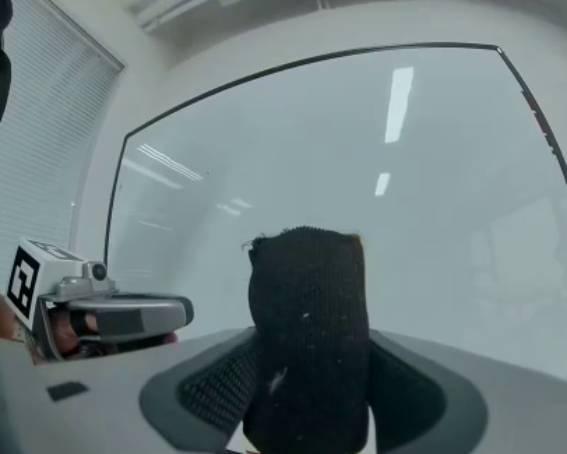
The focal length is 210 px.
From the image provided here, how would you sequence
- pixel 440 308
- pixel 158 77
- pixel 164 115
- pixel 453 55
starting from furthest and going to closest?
pixel 158 77, pixel 164 115, pixel 453 55, pixel 440 308

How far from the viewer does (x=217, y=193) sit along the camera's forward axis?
0.458m

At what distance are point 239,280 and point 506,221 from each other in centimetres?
50.6

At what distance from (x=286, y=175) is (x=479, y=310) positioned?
426mm

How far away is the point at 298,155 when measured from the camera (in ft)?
1.346

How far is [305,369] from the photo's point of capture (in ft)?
0.275

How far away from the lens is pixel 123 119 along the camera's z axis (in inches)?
38.76

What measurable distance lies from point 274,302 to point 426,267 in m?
0.309

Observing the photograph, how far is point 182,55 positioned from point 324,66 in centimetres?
148.8

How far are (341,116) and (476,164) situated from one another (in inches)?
11.17

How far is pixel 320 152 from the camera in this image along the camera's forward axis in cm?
39.5

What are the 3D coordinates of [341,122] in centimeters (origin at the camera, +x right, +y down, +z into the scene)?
(11.5, -21.5, 39.3)

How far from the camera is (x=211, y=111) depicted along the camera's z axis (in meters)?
0.528

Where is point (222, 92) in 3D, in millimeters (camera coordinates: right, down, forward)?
(-177, -374, 532)

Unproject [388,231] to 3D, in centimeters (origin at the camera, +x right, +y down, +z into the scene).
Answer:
(17.6, 0.7, 32.6)

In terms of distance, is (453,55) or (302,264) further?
(453,55)

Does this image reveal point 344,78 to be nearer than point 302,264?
No

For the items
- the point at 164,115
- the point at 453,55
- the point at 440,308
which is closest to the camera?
the point at 440,308

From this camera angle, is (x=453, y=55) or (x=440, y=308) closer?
(x=440, y=308)

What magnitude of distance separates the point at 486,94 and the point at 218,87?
2.264 ft

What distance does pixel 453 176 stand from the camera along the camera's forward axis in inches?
11.87

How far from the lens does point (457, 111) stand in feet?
1.031

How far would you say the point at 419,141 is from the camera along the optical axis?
333mm
